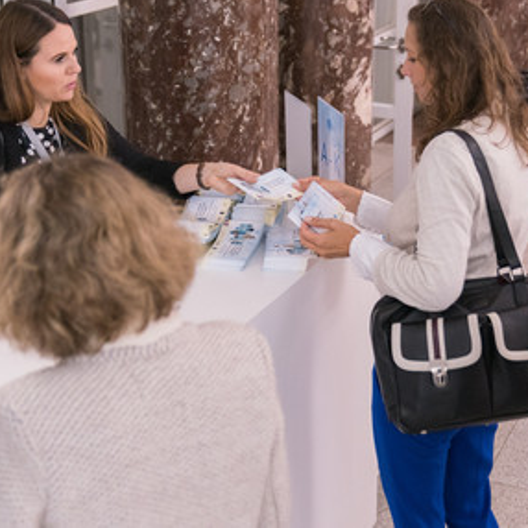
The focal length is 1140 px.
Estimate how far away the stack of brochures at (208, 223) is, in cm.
312.3
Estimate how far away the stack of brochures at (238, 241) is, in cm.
295.7
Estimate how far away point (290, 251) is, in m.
2.900
